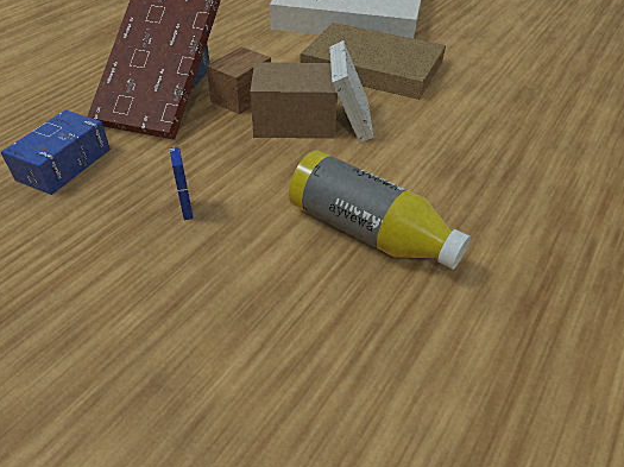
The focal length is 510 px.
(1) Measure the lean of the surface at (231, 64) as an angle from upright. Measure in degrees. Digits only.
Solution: 90
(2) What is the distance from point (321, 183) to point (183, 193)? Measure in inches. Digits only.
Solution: 5
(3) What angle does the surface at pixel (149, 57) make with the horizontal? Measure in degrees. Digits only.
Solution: 30
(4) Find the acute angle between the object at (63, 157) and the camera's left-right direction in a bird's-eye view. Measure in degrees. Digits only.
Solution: 64
